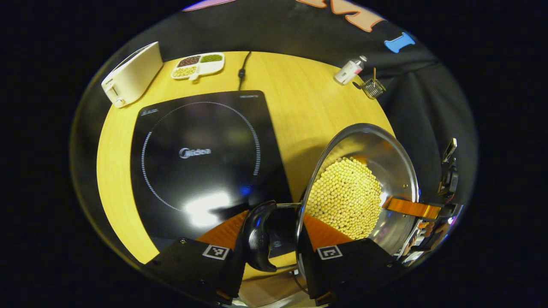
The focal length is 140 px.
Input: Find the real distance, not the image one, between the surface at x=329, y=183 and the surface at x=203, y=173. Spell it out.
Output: seventeen centimetres
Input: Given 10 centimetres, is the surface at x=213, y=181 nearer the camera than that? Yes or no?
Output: no
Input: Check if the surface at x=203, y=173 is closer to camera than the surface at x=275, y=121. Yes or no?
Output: yes
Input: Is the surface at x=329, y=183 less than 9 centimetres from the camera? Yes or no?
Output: no
